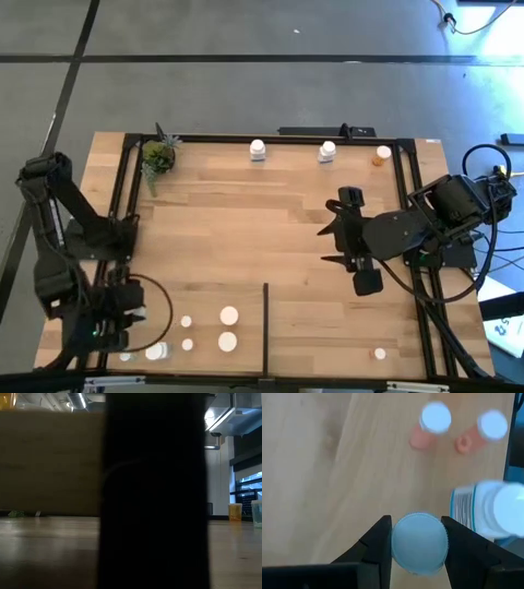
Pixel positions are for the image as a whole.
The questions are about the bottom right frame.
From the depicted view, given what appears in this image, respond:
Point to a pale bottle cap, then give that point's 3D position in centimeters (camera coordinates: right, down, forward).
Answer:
(419, 542), at (1.2, 2.3, 9.0)

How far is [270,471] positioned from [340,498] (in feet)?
0.349

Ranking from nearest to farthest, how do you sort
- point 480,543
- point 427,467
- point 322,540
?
point 480,543, point 322,540, point 427,467

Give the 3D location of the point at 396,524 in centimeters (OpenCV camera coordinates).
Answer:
(0.2, 1.6, 9.4)

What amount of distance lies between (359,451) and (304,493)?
92 mm

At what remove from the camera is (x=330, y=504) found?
0.214 metres

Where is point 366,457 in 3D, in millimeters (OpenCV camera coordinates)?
(-29, -37, 224)

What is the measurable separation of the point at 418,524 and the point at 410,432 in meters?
0.164

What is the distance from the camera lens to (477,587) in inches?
2.57

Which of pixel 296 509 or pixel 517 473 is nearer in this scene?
pixel 296 509

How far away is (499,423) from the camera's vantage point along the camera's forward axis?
0.584 ft

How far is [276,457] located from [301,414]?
6.4 cm

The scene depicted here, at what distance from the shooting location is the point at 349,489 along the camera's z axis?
218 millimetres

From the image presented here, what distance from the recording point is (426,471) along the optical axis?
0.232 m

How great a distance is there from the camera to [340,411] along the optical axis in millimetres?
270

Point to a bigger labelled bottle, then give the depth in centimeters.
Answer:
[494,509], 14.8 centimeters

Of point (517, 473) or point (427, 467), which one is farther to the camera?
point (517, 473)

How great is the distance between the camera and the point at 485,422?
178 mm

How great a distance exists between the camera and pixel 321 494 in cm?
25.7
